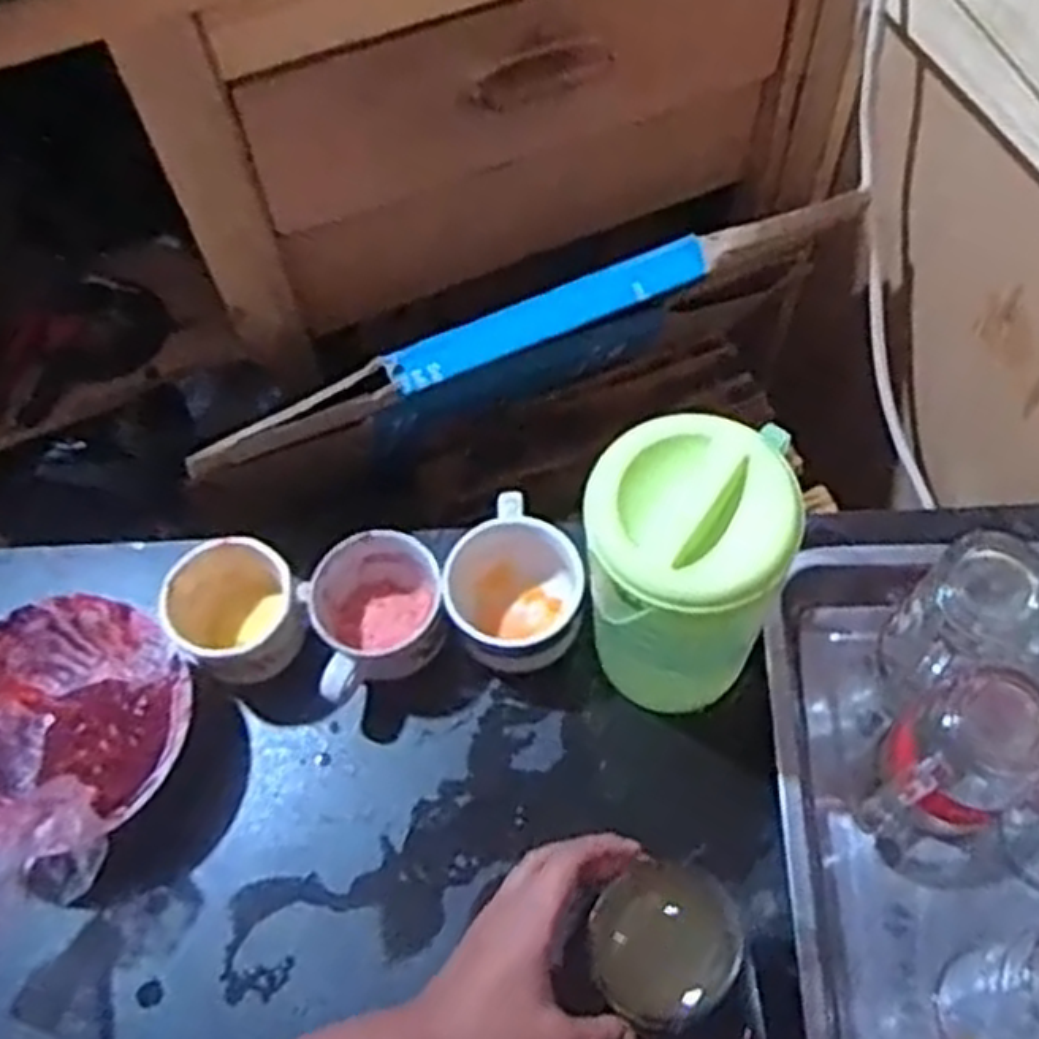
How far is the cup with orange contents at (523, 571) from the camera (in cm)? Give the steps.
Edges: (514, 490), (514, 674)
True span: about 11.8 cm
Span in pixels = 674 - 490 = 184 px
Focal length: about 1120 px
Depth = focal length * true span / span in pixels = 1120 * 11.8 / 184 = 71.8 cm
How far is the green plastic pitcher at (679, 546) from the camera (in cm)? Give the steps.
Edges: (692, 412), (692, 713)
True span: about 17.1 cm
Span in pixels = 713 - 412 = 301 px
Depth = focal length * true span / span in pixels = 1120 * 17.1 / 301 = 63.6 cm
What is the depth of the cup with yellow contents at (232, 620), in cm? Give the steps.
Edges: (232, 537), (232, 685)
True span: about 9.2 cm
Span in pixels = 685 - 537 = 148 px
Depth = focal length * true span / span in pixels = 1120 * 9.2 / 148 = 69.6 cm
